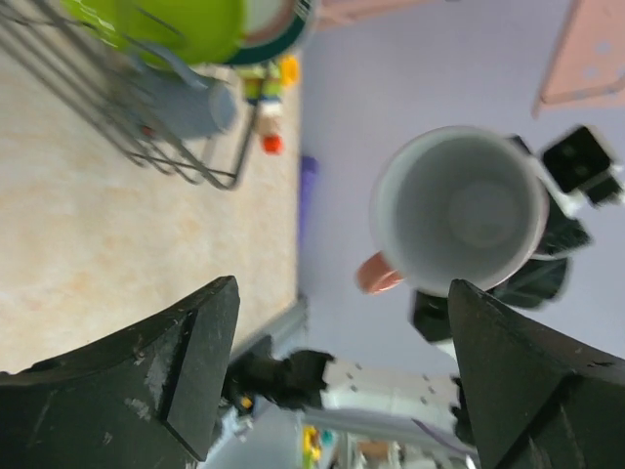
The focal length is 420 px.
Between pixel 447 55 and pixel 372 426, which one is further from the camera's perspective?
pixel 372 426

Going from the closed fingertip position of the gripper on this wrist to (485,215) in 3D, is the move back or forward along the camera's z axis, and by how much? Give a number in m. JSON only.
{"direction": "forward", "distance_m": 0.052}

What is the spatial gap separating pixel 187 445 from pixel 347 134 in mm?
847

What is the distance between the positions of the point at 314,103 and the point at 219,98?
562 mm

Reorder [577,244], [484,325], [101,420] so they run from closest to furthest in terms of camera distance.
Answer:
[101,420] < [484,325] < [577,244]

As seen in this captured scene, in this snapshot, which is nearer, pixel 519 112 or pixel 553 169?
pixel 553 169

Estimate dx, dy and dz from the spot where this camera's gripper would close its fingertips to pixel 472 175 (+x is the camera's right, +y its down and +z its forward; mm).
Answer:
(66, -48, 48)

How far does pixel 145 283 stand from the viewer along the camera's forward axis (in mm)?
475

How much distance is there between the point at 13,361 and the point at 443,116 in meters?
0.77

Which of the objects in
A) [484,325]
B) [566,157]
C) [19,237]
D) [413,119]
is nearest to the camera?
[484,325]

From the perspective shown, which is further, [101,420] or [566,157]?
[566,157]

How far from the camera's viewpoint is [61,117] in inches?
14.25

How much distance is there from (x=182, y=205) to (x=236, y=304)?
39.9 centimetres

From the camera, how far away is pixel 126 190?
43.7 centimetres

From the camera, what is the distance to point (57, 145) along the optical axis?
1.181ft

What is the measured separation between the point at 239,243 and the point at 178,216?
0.16m

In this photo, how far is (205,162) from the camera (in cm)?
56.6

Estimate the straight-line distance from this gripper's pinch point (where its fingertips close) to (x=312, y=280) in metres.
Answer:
0.84

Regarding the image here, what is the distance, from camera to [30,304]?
35.0cm

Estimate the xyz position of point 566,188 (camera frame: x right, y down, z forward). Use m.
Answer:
(0.195, -0.036, 0.310)

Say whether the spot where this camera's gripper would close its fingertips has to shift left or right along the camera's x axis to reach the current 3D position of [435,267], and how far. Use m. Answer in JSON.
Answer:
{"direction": "right", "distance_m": 0.045}

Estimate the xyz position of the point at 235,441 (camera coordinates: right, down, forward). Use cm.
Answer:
(-12.6, 34.0, 70.1)

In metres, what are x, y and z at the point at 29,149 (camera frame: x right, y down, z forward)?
(-0.219, -0.066, 0.339)

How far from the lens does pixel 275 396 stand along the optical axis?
0.66 meters

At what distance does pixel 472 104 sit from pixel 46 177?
72.6 cm

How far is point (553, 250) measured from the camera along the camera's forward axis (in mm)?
273

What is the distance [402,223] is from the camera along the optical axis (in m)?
0.19
